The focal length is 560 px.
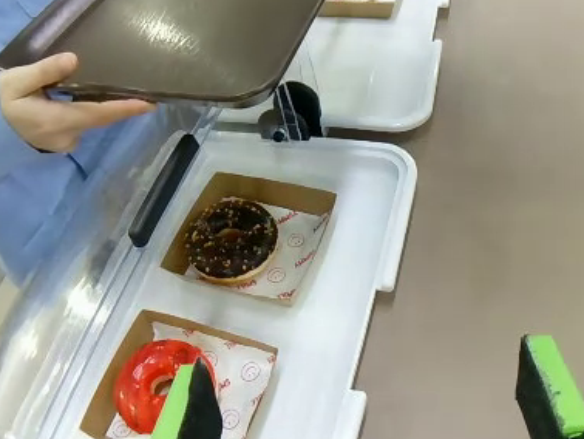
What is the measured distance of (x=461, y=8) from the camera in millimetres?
790

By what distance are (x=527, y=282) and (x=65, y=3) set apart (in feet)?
1.750

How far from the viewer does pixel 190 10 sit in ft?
1.631

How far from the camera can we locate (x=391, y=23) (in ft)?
2.537

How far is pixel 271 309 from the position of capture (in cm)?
51.8

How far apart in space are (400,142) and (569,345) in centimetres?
29.8

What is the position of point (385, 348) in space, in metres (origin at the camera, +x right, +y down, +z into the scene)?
(0.082, 0.114, 0.481)

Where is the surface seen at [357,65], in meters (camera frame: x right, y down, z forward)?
(0.086, -0.204, 0.721)

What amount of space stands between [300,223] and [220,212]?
0.272 feet

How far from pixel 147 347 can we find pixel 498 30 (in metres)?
0.634

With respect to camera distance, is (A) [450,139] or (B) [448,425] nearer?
(B) [448,425]

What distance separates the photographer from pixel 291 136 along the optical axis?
0.615 m

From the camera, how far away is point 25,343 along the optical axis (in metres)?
0.339

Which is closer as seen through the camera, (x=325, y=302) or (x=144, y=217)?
(x=144, y=217)

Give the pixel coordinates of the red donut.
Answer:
(150, 377)

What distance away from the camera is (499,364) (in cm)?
45.1

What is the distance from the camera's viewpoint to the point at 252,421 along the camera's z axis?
0.448 meters

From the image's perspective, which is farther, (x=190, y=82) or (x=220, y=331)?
(x=220, y=331)
